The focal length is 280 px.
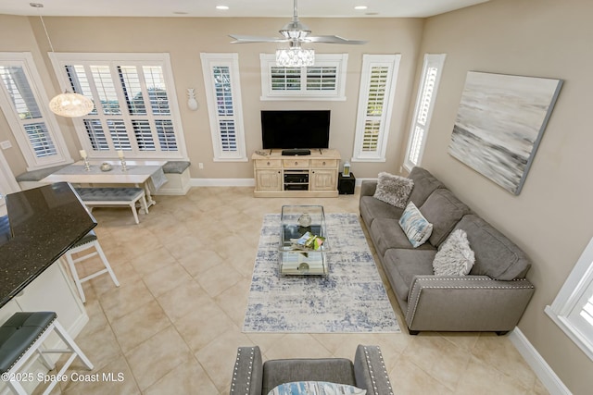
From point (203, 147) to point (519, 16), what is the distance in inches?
187

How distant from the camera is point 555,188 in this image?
220 cm

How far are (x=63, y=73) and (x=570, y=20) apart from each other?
6.52 m

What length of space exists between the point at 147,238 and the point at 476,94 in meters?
4.64

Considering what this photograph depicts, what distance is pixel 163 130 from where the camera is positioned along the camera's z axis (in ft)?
16.8

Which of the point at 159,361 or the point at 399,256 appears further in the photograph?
the point at 399,256

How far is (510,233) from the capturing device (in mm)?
2637

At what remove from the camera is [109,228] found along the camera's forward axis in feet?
14.1

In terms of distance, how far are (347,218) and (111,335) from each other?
333 cm

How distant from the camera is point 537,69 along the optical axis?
2369mm

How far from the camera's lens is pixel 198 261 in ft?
11.8

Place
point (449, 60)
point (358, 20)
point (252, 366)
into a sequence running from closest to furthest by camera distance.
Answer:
point (252, 366) < point (449, 60) < point (358, 20)

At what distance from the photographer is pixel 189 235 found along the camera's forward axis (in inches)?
162

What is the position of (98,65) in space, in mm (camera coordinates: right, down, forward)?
(-3290, -2203, 4602)

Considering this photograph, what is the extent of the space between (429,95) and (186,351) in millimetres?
4610

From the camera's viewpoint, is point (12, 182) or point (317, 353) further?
point (12, 182)

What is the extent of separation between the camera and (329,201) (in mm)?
5051

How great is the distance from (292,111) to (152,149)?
275cm

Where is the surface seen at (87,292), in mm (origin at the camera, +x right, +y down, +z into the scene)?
(-2321, 1060, 3074)

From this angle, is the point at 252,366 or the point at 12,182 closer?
the point at 252,366

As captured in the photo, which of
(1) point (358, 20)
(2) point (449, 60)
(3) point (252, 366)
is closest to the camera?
(3) point (252, 366)

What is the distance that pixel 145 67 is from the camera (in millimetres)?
4633

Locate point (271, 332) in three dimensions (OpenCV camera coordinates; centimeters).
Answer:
(-24, 130, 265)
